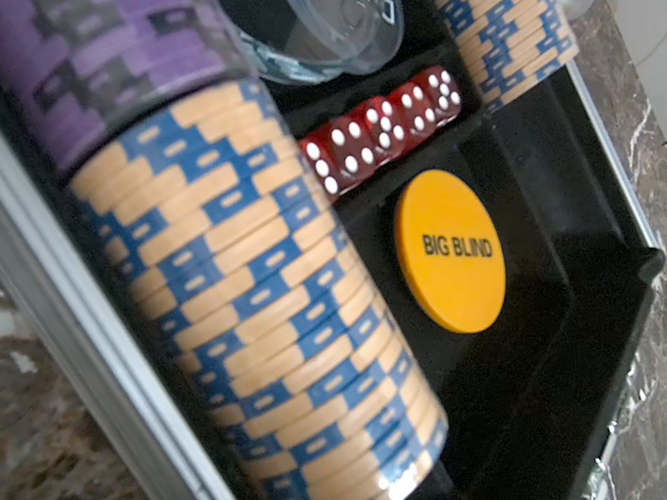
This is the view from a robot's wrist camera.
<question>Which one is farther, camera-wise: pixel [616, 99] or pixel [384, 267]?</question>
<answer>Pixel [616, 99]</answer>
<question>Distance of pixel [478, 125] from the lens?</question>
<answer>Approx. 0.178m</answer>
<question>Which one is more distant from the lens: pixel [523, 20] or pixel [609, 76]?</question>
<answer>Pixel [609, 76]</answer>
